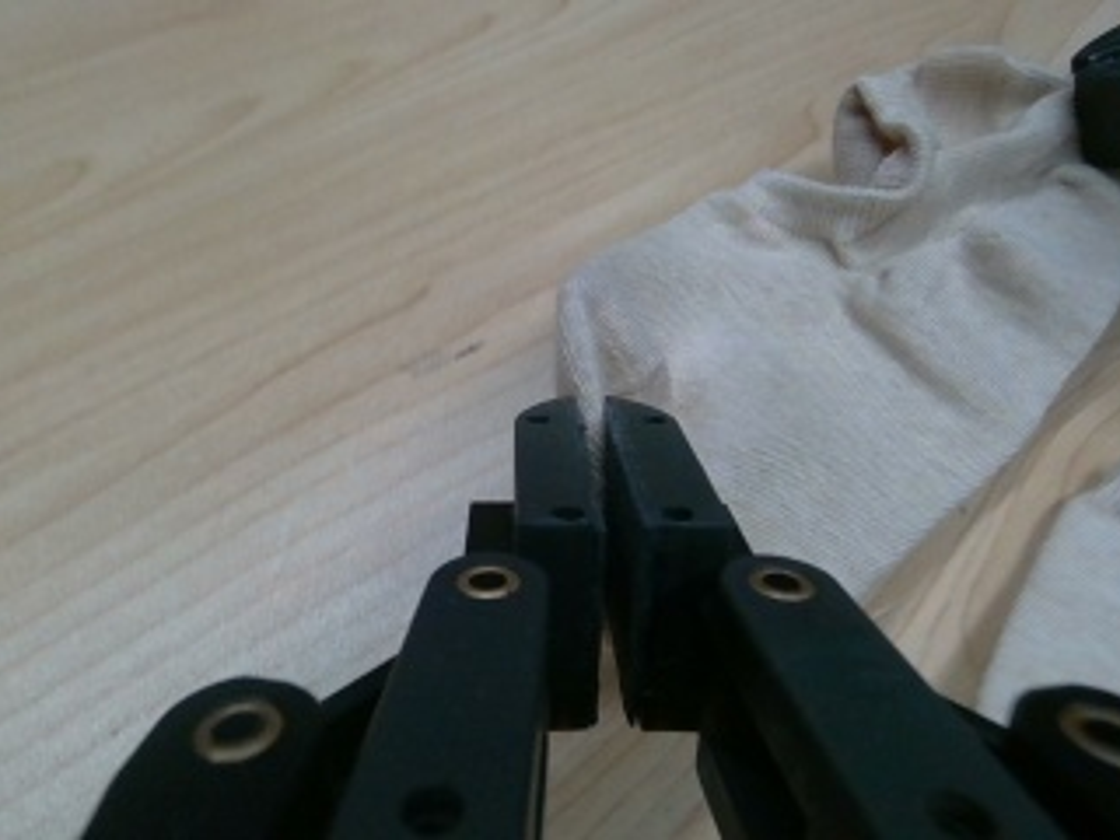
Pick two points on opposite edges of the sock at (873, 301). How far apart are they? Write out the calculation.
True size ≈ 7.7 cm
Edge pixels: (759, 177), (1010, 450)
Size in pixels = √((1010 - 759)² + (450 - 177)²) = 371 px
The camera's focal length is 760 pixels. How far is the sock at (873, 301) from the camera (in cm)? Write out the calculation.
Depth = focal length · true size / size in pixels = 760 · 7.7 / 371 = 15.8 cm
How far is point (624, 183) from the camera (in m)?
0.202
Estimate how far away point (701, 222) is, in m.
0.171
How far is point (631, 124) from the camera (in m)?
0.218
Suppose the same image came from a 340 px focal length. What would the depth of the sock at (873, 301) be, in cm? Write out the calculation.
Depth = focal length · true size / size in pixels = 340 · 7.7 / 371 = 7.1 cm
